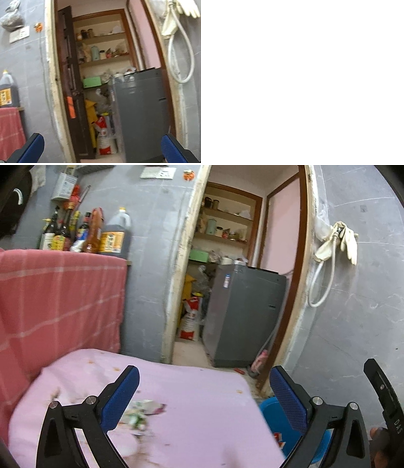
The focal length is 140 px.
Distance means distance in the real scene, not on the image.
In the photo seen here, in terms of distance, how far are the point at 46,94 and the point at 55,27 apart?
1.529ft

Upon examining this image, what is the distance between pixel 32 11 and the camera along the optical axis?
0.86m

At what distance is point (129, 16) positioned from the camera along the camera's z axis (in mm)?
2008

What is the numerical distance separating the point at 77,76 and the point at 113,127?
76.0cm

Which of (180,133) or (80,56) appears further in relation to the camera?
(80,56)

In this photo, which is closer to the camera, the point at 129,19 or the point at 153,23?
the point at 153,23

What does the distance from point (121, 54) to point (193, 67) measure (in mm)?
1497

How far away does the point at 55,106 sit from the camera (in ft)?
2.57

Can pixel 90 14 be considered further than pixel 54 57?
Yes

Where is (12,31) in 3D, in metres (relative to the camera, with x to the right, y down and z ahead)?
(-0.641, -0.385, 0.839)

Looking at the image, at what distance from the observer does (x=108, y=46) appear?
2.20m

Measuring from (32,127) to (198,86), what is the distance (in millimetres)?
1032

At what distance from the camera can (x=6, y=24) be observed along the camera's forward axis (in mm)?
769

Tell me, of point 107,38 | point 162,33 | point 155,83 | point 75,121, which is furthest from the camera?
point 107,38

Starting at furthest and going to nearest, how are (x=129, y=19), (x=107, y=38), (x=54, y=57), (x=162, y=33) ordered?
(x=107, y=38) → (x=129, y=19) → (x=54, y=57) → (x=162, y=33)

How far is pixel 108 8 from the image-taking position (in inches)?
84.19

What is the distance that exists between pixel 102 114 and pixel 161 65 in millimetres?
1079

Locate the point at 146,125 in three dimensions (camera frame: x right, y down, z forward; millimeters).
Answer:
(388, 361, 1088)

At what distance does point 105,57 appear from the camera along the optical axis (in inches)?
83.89

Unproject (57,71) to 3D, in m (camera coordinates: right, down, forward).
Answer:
(-0.265, -0.066, 0.836)

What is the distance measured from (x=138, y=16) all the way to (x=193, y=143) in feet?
5.23

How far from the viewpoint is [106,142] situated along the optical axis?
5.173 ft

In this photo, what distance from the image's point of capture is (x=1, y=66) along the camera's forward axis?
821 mm
